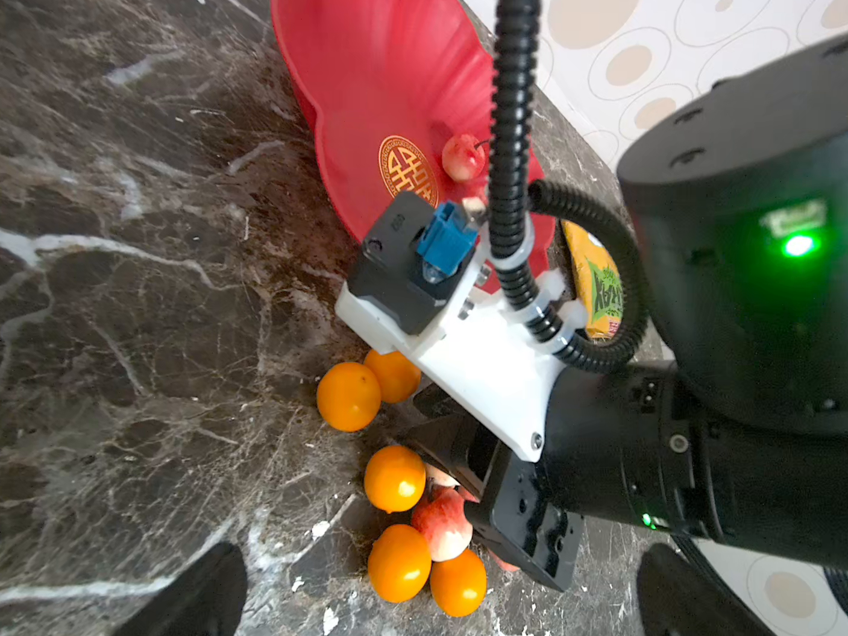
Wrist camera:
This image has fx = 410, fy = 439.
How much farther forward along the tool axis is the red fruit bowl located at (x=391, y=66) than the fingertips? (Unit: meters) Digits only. 0.298
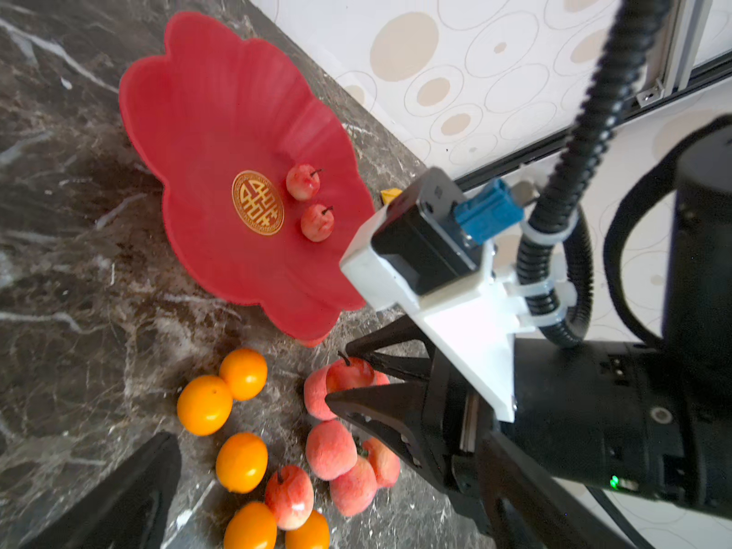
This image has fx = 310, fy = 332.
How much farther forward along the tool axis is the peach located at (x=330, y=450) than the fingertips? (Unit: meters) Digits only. 0.096
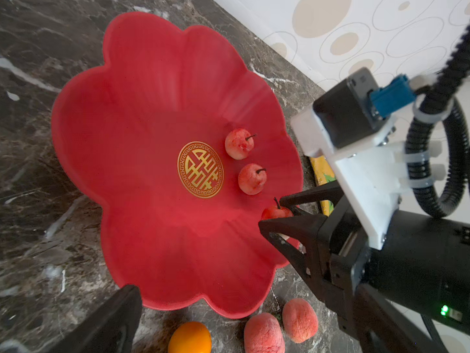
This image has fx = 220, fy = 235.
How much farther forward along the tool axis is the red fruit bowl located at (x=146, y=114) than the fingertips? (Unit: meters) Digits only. 0.142
